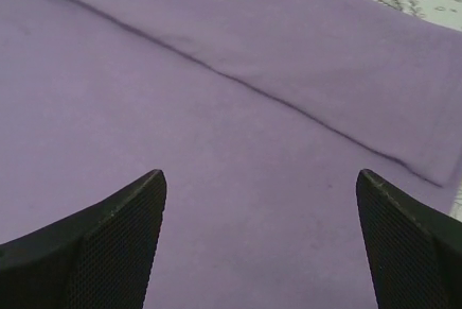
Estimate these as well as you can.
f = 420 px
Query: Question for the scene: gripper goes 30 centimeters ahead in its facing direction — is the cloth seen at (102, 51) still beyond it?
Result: No.
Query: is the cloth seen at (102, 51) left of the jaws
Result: Yes.
